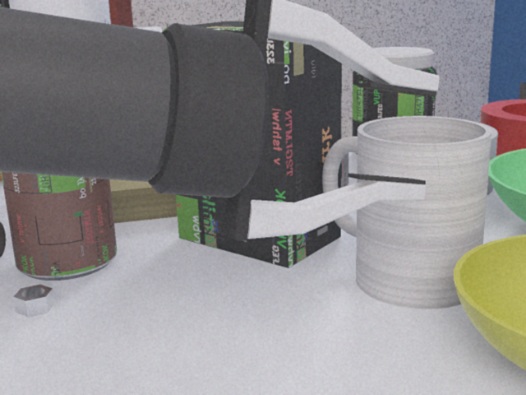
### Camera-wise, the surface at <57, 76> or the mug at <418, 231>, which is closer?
The surface at <57, 76>

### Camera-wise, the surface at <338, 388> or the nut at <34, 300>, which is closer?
The surface at <338, 388>

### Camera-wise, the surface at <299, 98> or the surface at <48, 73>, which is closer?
The surface at <48, 73>

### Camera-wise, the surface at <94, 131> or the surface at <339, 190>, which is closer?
The surface at <94, 131>

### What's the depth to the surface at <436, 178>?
14.1 inches

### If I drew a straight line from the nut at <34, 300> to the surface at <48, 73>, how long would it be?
7.5 inches

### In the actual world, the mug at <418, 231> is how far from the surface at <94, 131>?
7.7 inches

